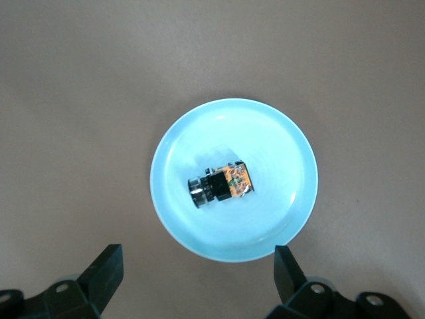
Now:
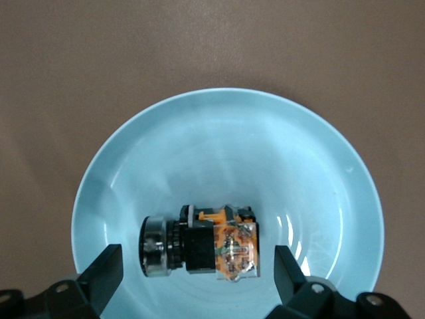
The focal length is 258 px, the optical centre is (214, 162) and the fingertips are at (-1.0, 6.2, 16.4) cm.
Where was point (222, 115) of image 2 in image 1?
[214, 115]
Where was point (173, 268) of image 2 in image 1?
[210, 200]
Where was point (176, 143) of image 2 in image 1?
[193, 138]
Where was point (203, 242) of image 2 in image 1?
[220, 180]
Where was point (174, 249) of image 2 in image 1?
[207, 189]
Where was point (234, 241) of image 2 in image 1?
[236, 176]
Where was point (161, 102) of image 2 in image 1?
[180, 119]
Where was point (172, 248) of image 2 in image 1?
[206, 189]
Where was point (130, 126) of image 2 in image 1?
[167, 137]
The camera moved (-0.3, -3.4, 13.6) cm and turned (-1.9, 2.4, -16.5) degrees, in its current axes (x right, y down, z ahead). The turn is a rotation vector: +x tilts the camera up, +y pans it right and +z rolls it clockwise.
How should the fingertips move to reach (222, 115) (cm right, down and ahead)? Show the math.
Same point in image 1: (214, 115)
Lens distortion: small
Corrected for the turn = (214, 115) rotated by (1.9, -2.4, 16.5) degrees = (218, 107)
Shift in y = 107 - 115 = -8 px, too small to triangulate
Estimated depth ≈ 15.3 cm
Right of the camera = (x - centre x) × depth / focal length = (222 - 214) × 15.3 / 258 = 0.5 cm
Down from the camera = (y - centre y) × depth / focal length = (115 - 162) × 15.3 / 258 = -2.8 cm
From the fingertips = (right, down, depth) - fingertips = (0.5, -2.8, 15.3) - (-1.0, 6.2, 16.4) = (1.5, -9.0, -1.1) cm
Would the fingertips close on that exact spot? no
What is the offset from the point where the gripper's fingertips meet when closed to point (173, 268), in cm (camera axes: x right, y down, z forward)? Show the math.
Same point in image 1: (210, 200)
Lens distortion: small
Corrected for the turn = (210, 200) rotated by (1.9, -2.4, 16.5) degrees = (190, 187)
Shift in y = 187 - 268 = -81 px
Pixels from centre = 187 - 162 = 25 px
Depth = (focal length × move down - pixels from centre × move ahead) / shift = (258 × (-3.4) - 25 × 13.6) / (-81) = (-877.2 - 340) / (-81) = -1217.2 / (-81) = 15.0 cm
Right of the camera = (x - centre x) × depth / focal length = (173 - 214) × 15.0 / 258 = -2.4 cm
Down from the camera = (y - centre y) × depth / focal length = (268 - 162) × 15.0 / 258 = 6.2 cm
From the fingertips = (right, down, depth) - fingertips = (-2.4, 6.2, 15.0) - (-1.0, 6.2, 16.4) = (-1.4, 0.0, -1.4) cm
Would the fingertips close on that exact spot? yes
